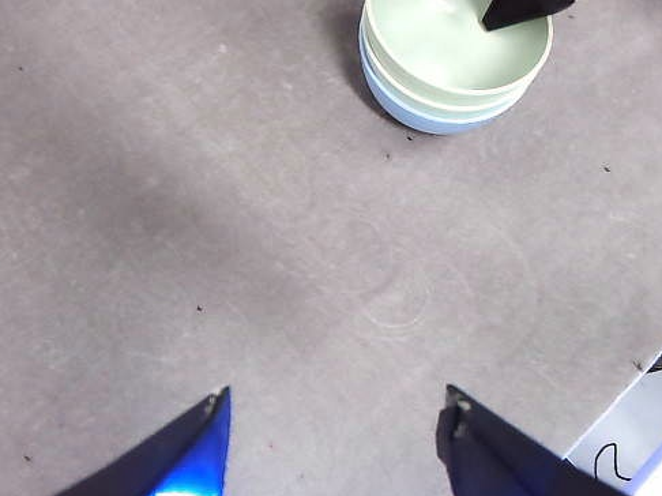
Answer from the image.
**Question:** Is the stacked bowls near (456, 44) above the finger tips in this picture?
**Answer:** yes

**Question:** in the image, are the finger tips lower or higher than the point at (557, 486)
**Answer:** higher

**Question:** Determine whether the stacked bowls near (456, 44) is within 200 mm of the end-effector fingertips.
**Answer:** no

